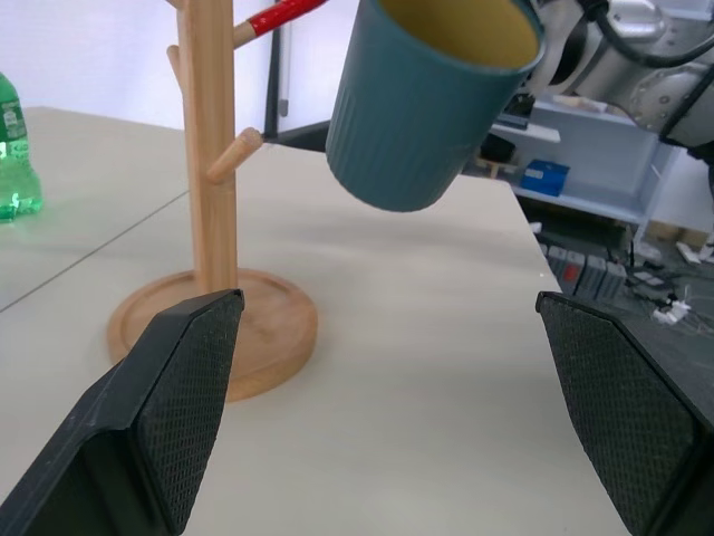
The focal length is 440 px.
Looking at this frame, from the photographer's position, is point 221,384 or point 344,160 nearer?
point 221,384

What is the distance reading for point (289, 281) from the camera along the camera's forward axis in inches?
13.19

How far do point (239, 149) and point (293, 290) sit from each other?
0.145m

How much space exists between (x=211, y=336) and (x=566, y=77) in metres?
0.330

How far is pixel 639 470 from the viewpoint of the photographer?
67 mm

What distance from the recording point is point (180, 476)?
67 mm

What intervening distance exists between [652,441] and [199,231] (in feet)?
0.743

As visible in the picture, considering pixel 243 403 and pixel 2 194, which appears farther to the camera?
pixel 2 194

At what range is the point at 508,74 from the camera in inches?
6.84

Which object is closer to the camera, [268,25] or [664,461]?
[664,461]

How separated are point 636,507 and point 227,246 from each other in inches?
8.94

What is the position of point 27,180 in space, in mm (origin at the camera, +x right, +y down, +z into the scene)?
(-302, -83, 396)

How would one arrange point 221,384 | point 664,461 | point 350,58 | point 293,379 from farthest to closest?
1. point 293,379
2. point 350,58
3. point 221,384
4. point 664,461

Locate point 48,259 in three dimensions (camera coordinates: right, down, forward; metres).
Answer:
(-0.246, -0.009, 0.347)

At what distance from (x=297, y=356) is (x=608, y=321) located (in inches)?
8.53

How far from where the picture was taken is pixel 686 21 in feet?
0.982

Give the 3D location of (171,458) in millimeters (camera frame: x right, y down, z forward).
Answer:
(-28, 28, 65)

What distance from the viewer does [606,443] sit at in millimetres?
76

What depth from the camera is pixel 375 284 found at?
0.372m

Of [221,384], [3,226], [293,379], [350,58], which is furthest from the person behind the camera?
[3,226]

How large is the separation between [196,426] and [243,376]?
0.593 feet

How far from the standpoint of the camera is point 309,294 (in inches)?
13.67

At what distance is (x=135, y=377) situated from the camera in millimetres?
63
